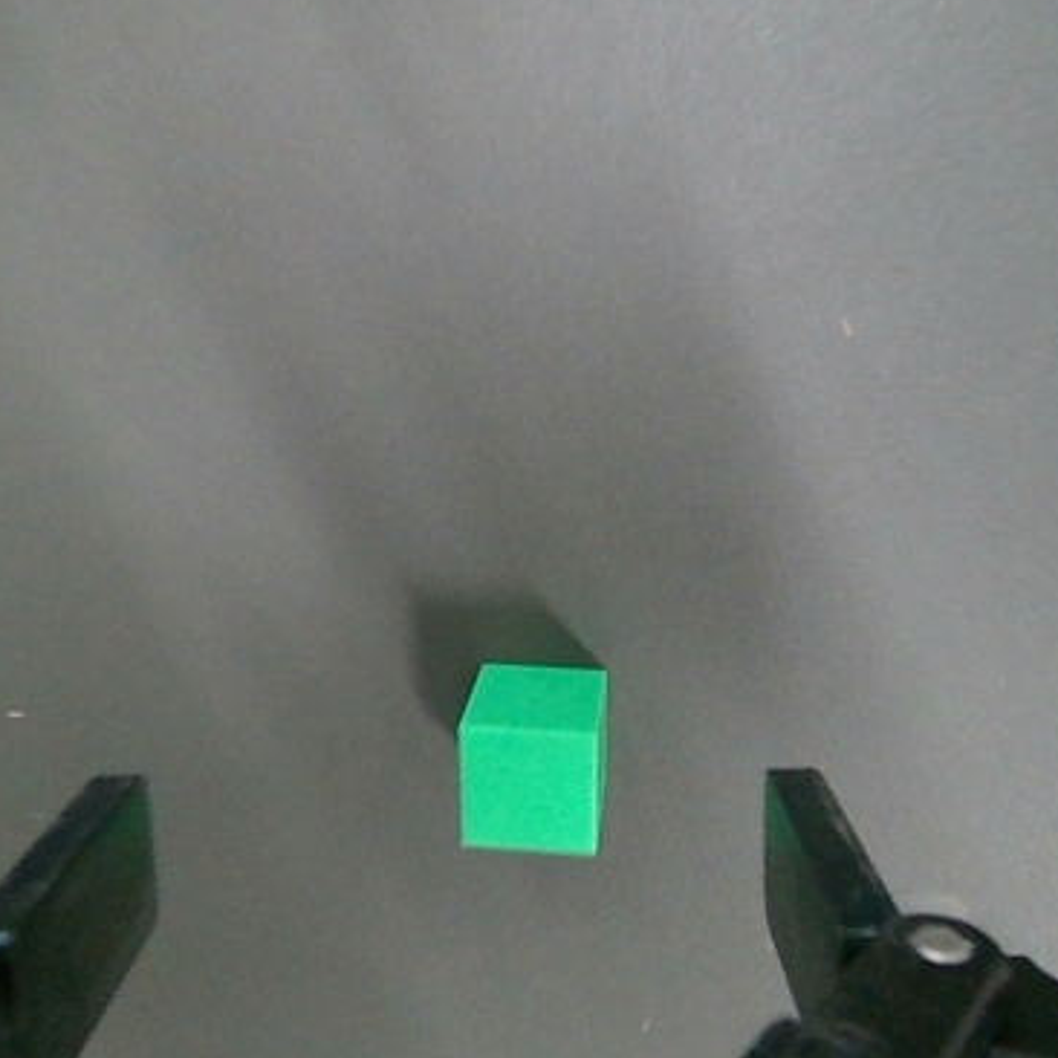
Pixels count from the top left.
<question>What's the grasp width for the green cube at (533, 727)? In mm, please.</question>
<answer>36 mm</answer>
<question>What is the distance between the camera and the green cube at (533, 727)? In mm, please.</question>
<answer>277 mm</answer>
